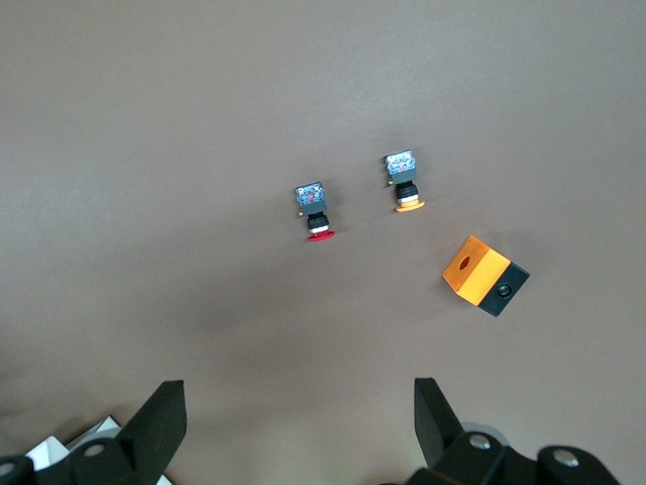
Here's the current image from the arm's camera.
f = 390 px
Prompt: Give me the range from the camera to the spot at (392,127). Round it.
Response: 52 centimeters from the camera.

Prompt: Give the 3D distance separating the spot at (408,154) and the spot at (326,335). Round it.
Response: Straight line: 30 centimeters.

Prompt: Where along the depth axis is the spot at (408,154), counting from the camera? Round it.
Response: Close to 51 centimeters.

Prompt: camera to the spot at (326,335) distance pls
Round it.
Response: Somewhere near 60 centimeters.

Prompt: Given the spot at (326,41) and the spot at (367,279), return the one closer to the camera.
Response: Should be the spot at (326,41).

